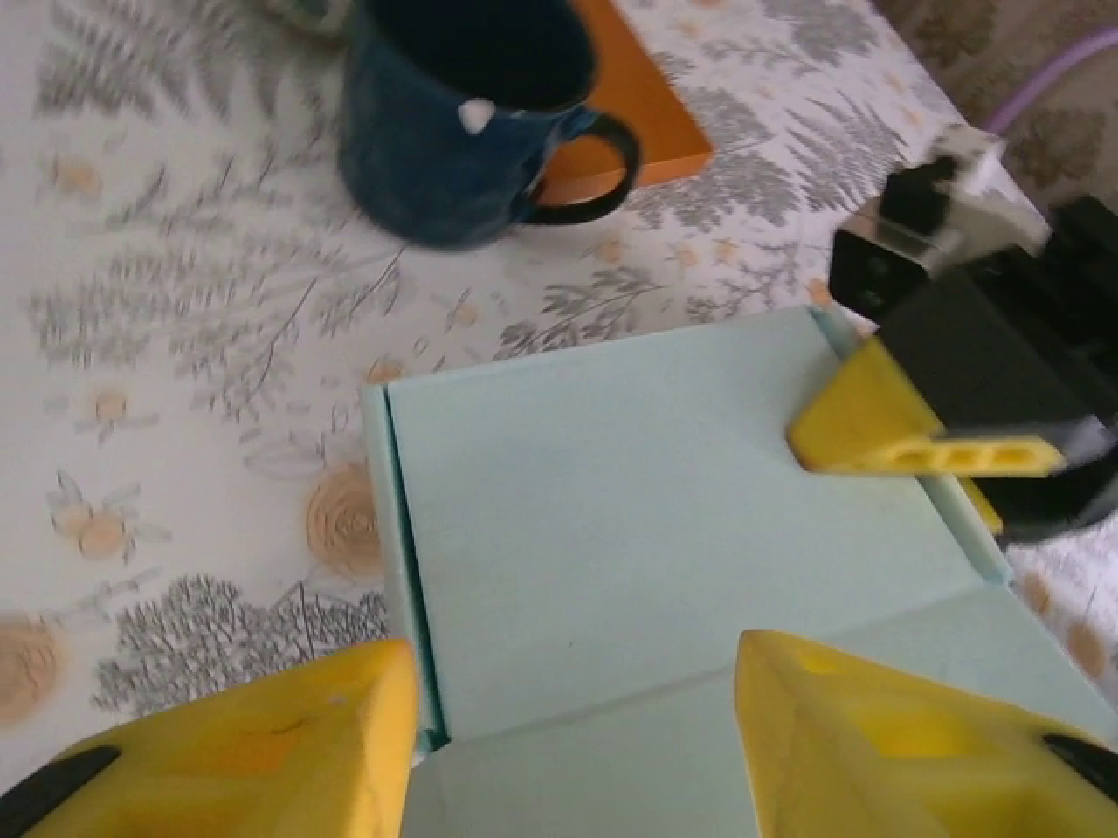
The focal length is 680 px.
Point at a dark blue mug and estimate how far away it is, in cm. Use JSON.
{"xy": [467, 173], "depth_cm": 25.0}
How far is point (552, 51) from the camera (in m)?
0.271
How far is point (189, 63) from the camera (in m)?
0.282
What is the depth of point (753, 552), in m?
0.179
